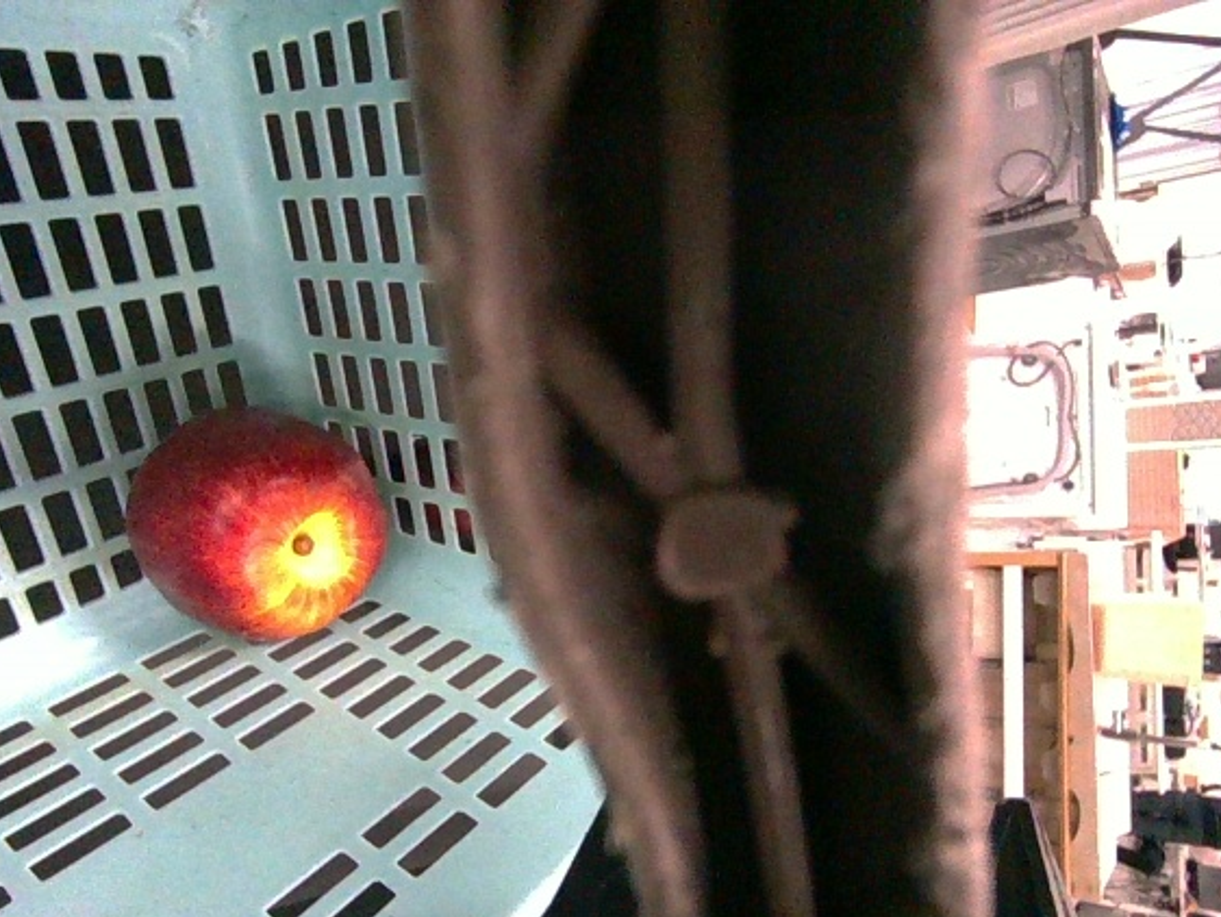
**What's the apple seen at (255,522)'s width?**
8.1 cm.

**how far apart the basket seen at (229,826) and the apple seen at (255,522)**
9.1 cm.

